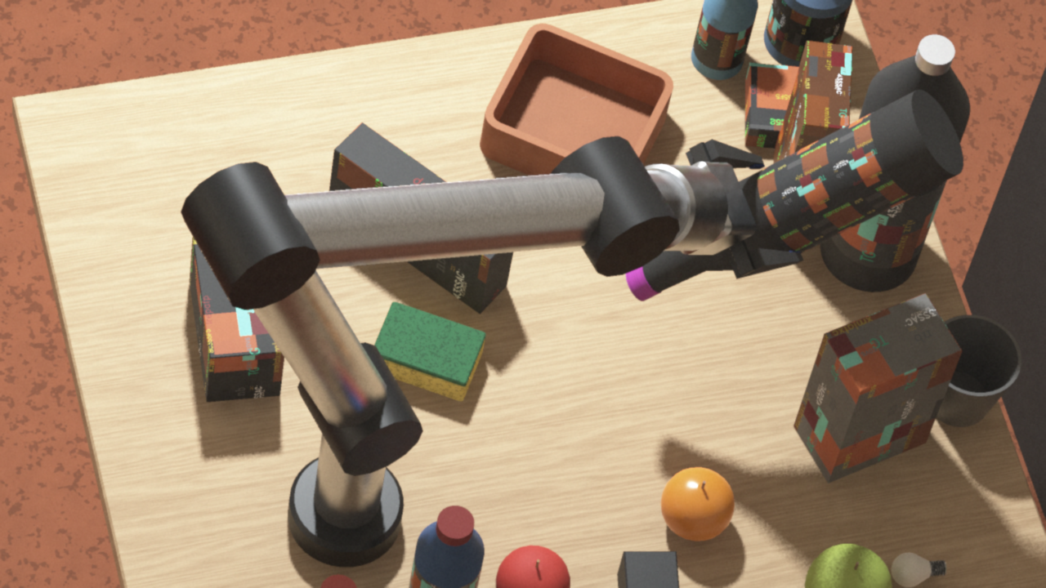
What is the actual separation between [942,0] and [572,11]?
423 millimetres

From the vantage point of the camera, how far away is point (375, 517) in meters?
3.34

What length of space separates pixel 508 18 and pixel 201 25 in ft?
1.12

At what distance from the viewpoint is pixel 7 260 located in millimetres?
4234

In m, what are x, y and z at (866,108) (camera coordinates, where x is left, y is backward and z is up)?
(-0.288, -3.373, 0.156)

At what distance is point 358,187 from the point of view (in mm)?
3478

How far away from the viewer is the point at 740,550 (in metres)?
3.40

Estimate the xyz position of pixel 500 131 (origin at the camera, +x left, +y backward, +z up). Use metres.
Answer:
(0.020, -3.539, 0.143)

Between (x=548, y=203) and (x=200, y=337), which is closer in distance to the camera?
(x=548, y=203)

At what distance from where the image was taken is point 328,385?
309.3cm

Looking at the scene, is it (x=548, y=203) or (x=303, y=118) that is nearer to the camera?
(x=548, y=203)

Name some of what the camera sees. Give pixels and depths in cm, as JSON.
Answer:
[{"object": "box", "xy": [877, 387], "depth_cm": 331.8}, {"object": "sponge", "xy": [430, 350], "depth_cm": 343.2}]

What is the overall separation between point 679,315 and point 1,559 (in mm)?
886

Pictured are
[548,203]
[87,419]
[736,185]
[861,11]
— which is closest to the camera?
[548,203]

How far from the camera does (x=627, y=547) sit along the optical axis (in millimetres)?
3389

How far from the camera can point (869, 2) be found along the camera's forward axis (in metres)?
4.53

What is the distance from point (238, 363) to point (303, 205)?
49.9cm

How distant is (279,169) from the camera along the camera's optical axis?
3550 mm
